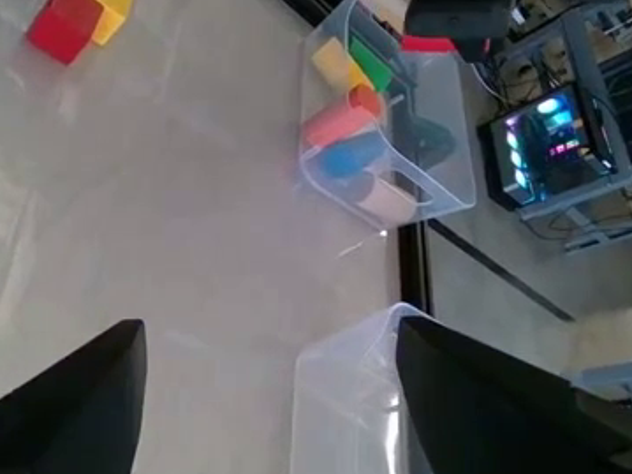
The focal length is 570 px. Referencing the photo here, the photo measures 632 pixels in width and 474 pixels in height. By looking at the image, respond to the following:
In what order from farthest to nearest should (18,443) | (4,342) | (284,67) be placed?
(284,67), (4,342), (18,443)

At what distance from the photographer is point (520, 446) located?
74 mm

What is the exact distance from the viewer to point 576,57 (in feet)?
11.339

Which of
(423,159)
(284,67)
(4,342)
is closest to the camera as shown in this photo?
(4,342)

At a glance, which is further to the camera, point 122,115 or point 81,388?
point 122,115

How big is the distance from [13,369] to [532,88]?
13.001ft

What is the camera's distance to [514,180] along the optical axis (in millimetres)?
3166

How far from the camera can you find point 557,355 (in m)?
3.074

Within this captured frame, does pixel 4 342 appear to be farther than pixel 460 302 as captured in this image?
No

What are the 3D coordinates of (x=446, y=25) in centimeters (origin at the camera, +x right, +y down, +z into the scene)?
(7.1, -11.9, 34.1)

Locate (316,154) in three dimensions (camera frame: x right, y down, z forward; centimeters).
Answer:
(-0.2, -6.8, 47.6)

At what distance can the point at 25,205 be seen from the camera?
0.922 feet

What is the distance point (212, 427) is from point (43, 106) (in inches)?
8.34

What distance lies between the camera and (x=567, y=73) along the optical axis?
360.8 centimetres

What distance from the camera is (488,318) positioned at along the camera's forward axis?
2639 millimetres

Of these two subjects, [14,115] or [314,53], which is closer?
[14,115]

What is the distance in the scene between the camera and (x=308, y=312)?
42.3 centimetres

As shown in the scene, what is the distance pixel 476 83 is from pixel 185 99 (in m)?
3.462

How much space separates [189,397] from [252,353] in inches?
2.37

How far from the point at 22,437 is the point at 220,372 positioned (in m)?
0.293

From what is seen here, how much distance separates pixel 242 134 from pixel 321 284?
131 millimetres

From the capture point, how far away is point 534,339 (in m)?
2.941

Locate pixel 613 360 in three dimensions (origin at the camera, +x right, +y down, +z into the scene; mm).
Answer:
(1751, 744, 3702)
